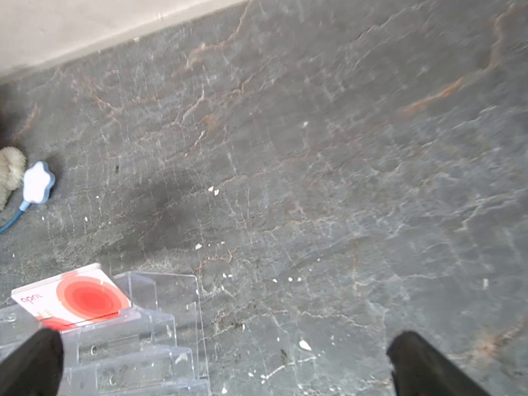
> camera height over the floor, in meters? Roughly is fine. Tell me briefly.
The camera is at 0.30m.
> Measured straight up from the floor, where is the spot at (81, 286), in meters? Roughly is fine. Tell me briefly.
Its height is 0.11m.
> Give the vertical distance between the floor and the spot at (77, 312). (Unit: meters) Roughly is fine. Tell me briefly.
It's 0.09m up.
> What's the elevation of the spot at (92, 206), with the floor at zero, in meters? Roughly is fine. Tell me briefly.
It's 0.00m up.
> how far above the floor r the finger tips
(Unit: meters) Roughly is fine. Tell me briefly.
I'd estimate 0.20m.
